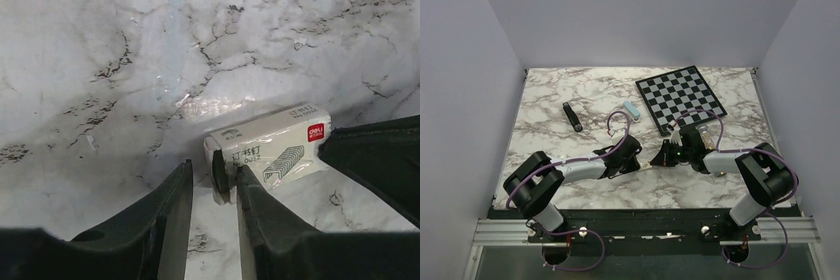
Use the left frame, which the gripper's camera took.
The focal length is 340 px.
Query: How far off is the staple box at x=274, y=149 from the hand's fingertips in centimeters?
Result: about 2.9 cm
